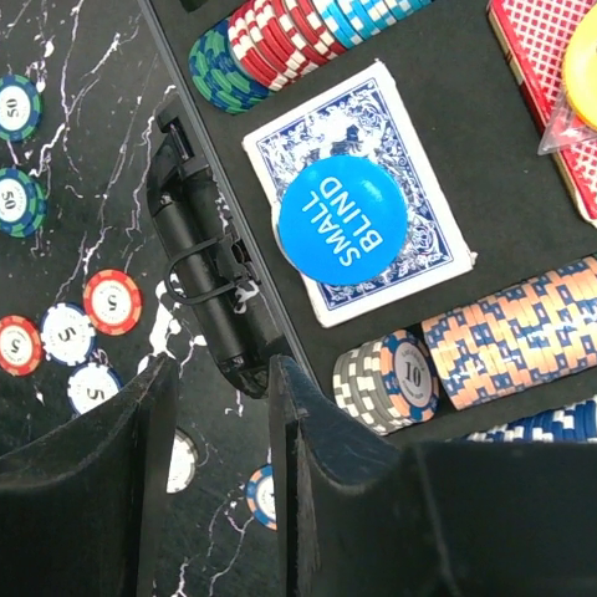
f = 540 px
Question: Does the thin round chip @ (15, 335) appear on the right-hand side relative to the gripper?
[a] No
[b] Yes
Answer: a

